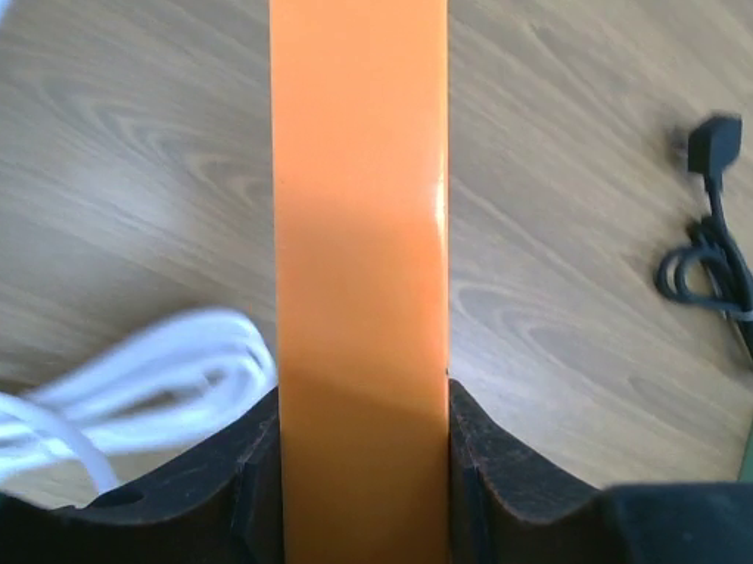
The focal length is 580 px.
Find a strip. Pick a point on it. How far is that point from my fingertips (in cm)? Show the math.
Where the fingertips would meet: at (374, 386), depth ≈ 14.9 cm
Strip: at (358, 28), depth ≈ 9.8 cm
Ahead = object depth − fingertip depth = 9.8 − 14.9 = -5.1 cm
Right of the fingertips ≈ -0.1 cm
Down from the fingertips ≈ -6.7 cm
Distance = √(ahead² + right² + down²) = √((-5.1)² + (-0.1)² + (-6.7)²) = 8.4 cm
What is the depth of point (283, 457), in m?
0.105
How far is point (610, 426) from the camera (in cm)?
39.7
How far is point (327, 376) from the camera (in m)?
0.103
